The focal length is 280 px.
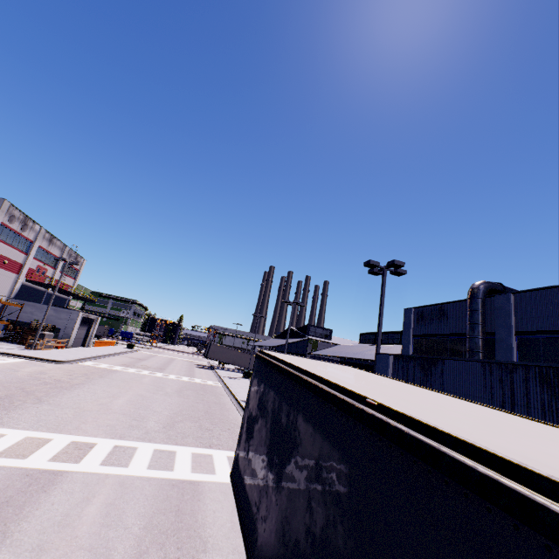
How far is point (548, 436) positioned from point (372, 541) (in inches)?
72.3

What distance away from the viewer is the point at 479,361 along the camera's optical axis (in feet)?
29.8

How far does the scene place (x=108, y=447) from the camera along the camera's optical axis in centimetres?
1002

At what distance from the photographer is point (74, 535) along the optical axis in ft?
18.5

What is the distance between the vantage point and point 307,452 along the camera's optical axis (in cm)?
319

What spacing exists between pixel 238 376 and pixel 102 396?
28.5 meters

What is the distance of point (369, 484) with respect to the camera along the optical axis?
2.12m

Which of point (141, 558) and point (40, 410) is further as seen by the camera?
point (40, 410)

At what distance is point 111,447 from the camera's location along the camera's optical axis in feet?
33.0

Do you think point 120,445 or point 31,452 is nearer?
point 31,452

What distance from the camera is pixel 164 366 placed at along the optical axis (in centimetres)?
3991

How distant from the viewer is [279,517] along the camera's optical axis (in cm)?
345

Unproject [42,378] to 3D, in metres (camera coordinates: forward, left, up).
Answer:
(18.55, 15.74, -6.58)

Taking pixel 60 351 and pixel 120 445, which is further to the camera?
pixel 60 351

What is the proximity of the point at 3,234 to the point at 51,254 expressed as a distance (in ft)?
34.7

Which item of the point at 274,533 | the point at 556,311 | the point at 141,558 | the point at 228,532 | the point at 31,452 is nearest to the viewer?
the point at 274,533

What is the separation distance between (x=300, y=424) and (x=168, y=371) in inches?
1401

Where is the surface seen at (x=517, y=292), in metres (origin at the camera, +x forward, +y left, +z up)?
(16.17, -13.77, -0.73)

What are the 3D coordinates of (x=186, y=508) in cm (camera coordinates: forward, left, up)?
(727, 242, -596)

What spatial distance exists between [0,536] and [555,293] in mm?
22194

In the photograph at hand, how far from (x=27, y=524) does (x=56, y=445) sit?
4.48m

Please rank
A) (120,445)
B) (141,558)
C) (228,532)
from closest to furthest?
(141,558)
(228,532)
(120,445)

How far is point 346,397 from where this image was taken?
2756 millimetres
